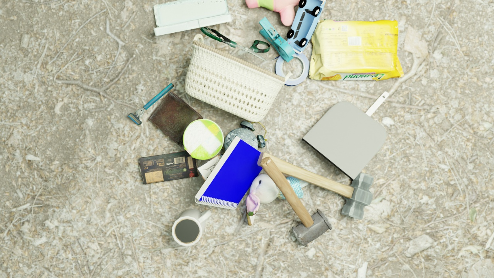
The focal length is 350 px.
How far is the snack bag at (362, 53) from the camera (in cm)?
92.3
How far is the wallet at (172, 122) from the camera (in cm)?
93.9
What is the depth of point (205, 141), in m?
0.854
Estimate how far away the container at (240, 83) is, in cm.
87.1
